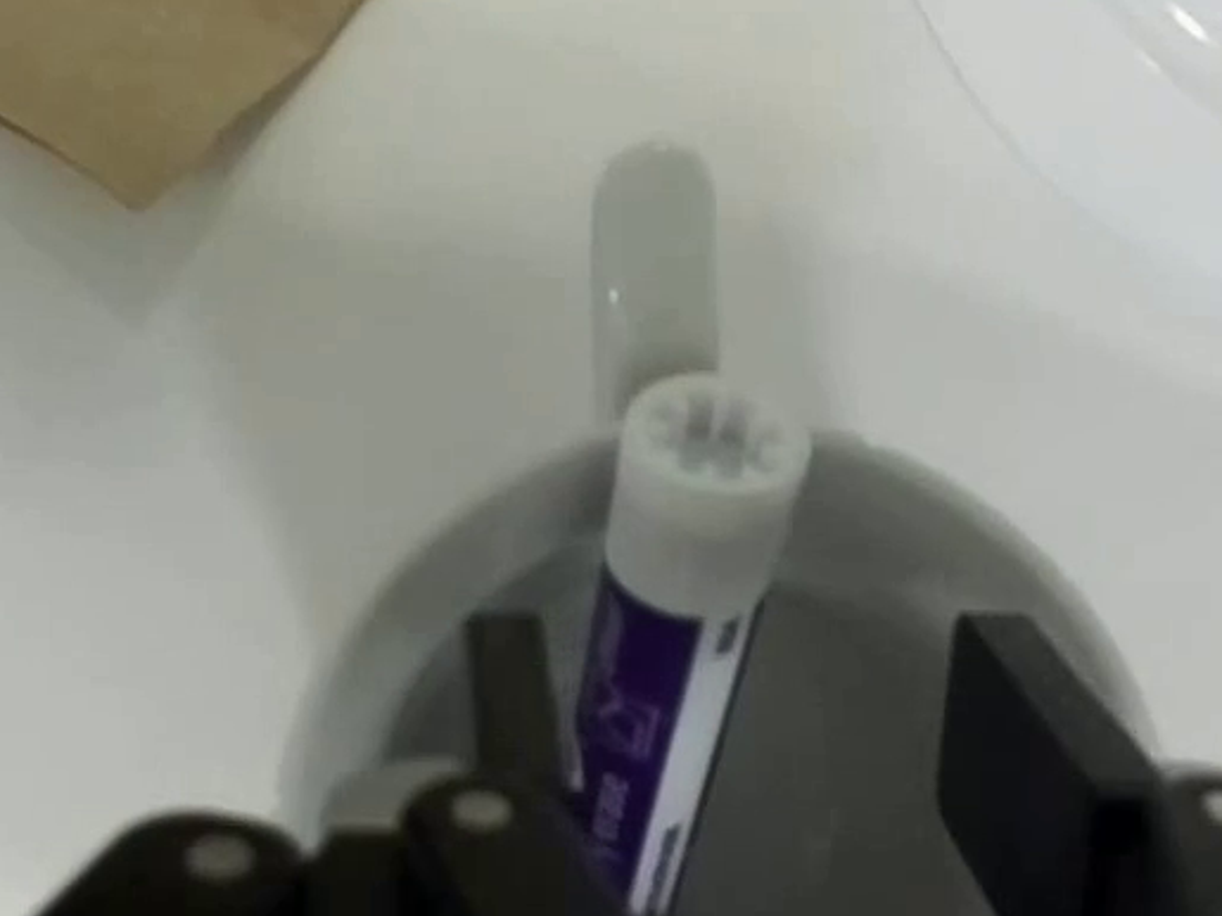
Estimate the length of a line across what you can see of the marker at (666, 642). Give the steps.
True size ≈ 1.6 cm
Edge pixels: (594, 621), (742, 664)
Size in the image = √((742 − 594)² + (664 − 621)²) = 154 px
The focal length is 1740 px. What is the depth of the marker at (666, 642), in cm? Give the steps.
Depth = focal length × true size / size in the image = 1740 × 1.6 / 154 = 18.1 cm
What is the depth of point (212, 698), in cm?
27.9
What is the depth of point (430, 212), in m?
0.29
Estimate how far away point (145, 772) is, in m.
0.28
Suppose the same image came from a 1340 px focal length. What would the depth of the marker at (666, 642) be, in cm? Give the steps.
Depth = focal length × true size / size in the image = 1340 × 1.6 / 154 = 13.9 cm
